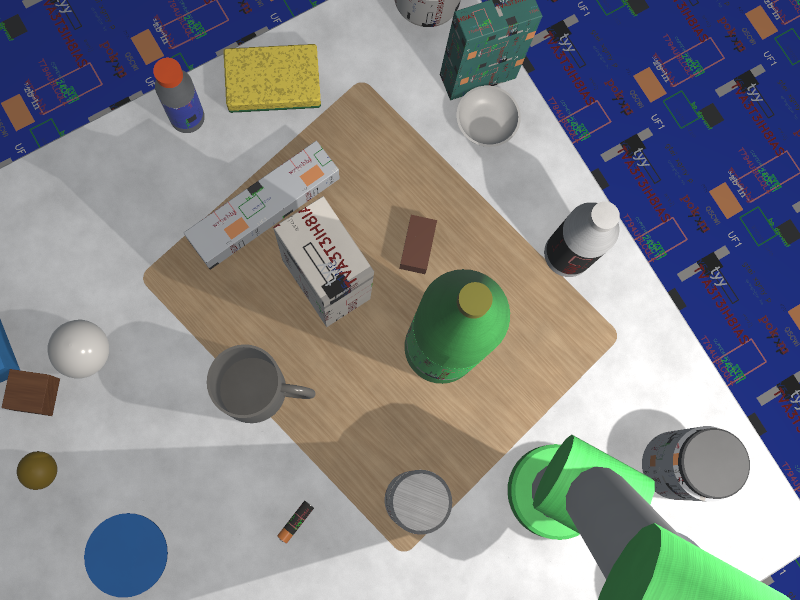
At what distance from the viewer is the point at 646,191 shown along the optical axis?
7.077ft

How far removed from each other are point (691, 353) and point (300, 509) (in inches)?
19.77

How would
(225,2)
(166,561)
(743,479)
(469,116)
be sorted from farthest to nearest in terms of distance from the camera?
(225,2) → (469,116) → (166,561) → (743,479)

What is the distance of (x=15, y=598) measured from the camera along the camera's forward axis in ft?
3.549

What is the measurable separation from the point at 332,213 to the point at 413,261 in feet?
0.535

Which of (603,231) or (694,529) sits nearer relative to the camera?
(603,231)

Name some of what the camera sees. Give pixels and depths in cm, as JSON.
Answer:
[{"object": "sponge", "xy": [271, 78], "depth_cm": 118.3}, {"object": "battery", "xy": [295, 522], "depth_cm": 110.0}]

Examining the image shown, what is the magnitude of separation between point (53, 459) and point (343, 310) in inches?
14.37

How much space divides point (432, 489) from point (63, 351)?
1.418ft

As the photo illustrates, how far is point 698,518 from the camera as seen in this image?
1140 millimetres

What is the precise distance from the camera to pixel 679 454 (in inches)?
40.42

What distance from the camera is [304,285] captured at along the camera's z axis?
1089 millimetres

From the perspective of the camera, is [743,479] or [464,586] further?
[464,586]

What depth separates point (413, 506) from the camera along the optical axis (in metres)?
1.005

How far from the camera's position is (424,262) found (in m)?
1.150

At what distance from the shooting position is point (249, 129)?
1.197m

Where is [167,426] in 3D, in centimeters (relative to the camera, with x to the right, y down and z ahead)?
(-26.9, 14.6, 112.5)

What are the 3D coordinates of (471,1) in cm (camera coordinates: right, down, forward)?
(9.2, -38.2, 124.5)
